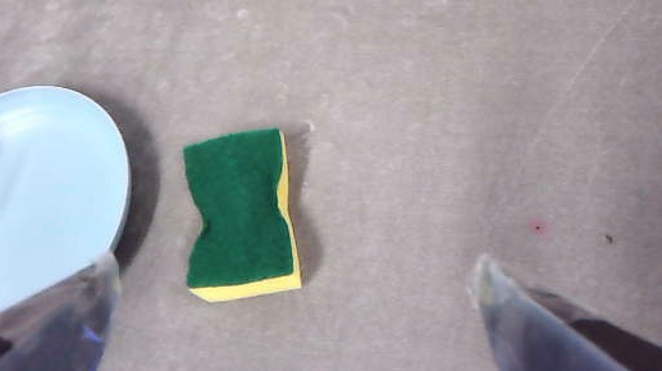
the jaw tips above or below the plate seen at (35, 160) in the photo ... below
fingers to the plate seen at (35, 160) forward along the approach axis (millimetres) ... 301
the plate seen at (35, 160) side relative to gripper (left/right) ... left
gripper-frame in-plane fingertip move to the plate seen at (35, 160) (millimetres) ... left by 202 and down by 88
